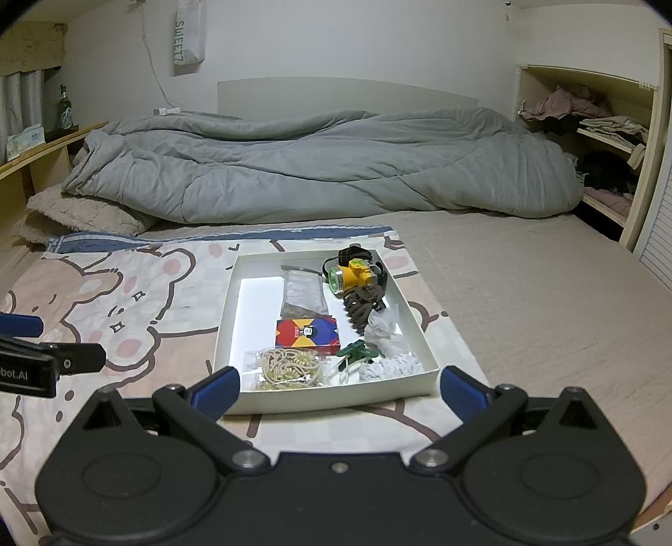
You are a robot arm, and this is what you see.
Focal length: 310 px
Input: What distance is the point at 313,526 from the camera at?
Options: 67 mm | 40 mm | 113 mm | 24 mm
Output: 40 mm
Input: Between the point at 234,109 and the point at 349,410, which is at greater depth?
Options: the point at 349,410 | the point at 234,109
Output: the point at 234,109
Input: Quick one: the point at 453,113 or the point at 195,205, which is farther out from the camera?
Options: the point at 453,113 | the point at 195,205
Output: the point at 453,113
Input: Guess how far the point at 503,431 is from the lens.
Options: 34 mm | 69 mm | 136 mm
Output: 69 mm
Input: Not the pixel distance, the real one: how far is the point at 503,431 from the point at 349,410?
Options: 542 mm | 181 mm | 313 mm | 105 mm
Output: 313 mm
Input: In three-dimensional space, how far apart are the point at 453,113 and the point at 313,526?
Options: 1320 mm | 898 mm
Output: 1320 mm
